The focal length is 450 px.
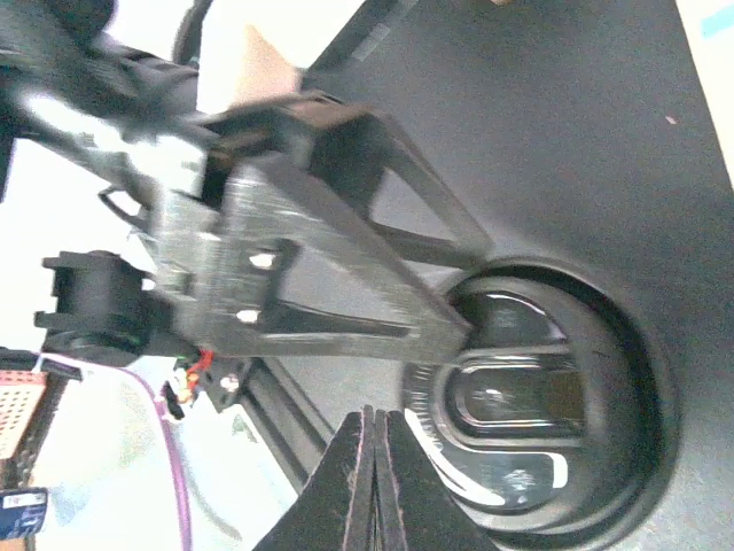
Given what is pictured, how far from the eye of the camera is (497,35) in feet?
0.99

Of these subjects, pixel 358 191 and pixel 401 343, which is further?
pixel 358 191

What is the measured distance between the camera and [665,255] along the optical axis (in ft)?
0.69

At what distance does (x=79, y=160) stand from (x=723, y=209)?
27.7 centimetres

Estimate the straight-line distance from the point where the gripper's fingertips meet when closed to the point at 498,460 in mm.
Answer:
50

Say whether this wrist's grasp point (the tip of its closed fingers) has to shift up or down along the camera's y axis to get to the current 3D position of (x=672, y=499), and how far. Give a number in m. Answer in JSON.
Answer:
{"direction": "down", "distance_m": 0.062}

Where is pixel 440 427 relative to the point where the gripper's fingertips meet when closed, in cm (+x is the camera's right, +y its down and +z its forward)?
(2.2, 1.3, 4.3)

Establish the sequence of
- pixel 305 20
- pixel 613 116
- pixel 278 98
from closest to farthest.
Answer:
1. pixel 305 20
2. pixel 278 98
3. pixel 613 116

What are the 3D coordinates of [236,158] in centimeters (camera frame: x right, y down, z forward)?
(-3.9, -3.7, 13.9)

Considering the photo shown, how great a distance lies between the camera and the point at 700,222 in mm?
205

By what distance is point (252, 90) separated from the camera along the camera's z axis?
149 millimetres

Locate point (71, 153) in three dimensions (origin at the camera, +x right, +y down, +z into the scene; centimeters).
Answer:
(-11.6, -4.9, 17.7)

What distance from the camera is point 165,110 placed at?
16.0 cm

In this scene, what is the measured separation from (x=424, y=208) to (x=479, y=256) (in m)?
0.12

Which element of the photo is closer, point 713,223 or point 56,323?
point 713,223

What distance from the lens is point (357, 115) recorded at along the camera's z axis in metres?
0.19

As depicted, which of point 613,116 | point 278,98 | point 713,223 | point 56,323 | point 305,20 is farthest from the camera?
point 56,323

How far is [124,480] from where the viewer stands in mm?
533

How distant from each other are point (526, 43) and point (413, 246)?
0.18 meters

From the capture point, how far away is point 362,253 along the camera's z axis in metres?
0.13

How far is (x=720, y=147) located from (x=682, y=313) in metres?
0.08

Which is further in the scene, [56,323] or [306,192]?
[56,323]

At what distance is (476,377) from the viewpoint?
0.14 metres

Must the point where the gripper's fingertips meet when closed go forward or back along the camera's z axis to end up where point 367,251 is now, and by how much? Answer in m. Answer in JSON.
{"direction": "forward", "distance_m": 0.034}

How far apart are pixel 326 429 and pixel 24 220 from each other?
0.55 meters

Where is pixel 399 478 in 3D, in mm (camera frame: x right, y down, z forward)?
(5, 29, 66)

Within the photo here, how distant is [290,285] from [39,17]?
0.28m
